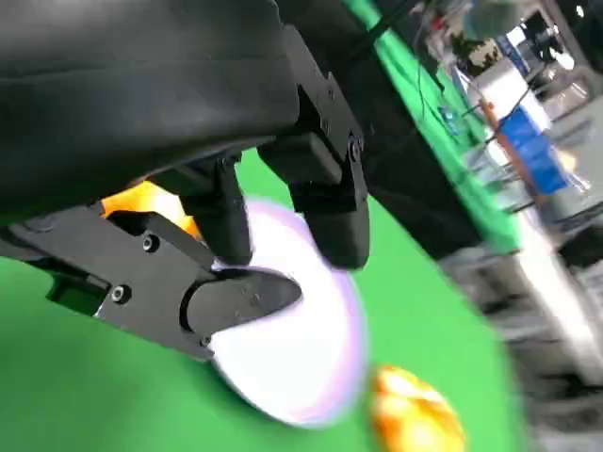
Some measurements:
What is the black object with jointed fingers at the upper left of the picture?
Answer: A robot gripper
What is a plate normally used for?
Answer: A plate is normally used for holding and serving food.
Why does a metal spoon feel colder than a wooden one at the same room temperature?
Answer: Metal conducts heat away from your hand faster than wood does.
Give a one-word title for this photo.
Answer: Robotics
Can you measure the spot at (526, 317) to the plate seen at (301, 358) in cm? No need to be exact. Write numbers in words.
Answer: One hundred thirty-four centimetres
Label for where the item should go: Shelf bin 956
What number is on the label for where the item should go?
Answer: Bin 956
